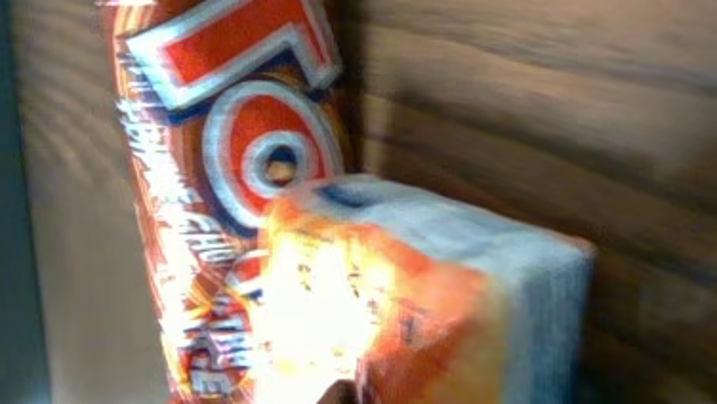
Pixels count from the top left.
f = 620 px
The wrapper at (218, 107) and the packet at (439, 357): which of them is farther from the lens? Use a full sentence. Of the pair the wrapper at (218, 107) and the packet at (439, 357), the one farther out is the wrapper.
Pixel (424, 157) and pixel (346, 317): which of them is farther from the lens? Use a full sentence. Of the pair pixel (424, 157) and pixel (346, 317), the one farther out is pixel (424, 157).
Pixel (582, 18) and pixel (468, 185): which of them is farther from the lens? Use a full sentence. Of the pair pixel (582, 18) and pixel (468, 185), the one farther out is pixel (468, 185).
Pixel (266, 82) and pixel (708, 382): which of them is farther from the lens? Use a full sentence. Of the pair pixel (266, 82) and pixel (708, 382), the one farther out is pixel (266, 82).
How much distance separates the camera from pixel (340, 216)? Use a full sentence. The picture puts pixel (340, 216) at a depth of 0.095 m.
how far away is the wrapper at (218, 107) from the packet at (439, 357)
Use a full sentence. The actual distance between the packet at (439, 357) and the wrapper at (218, 107) is close to 0.057 m.
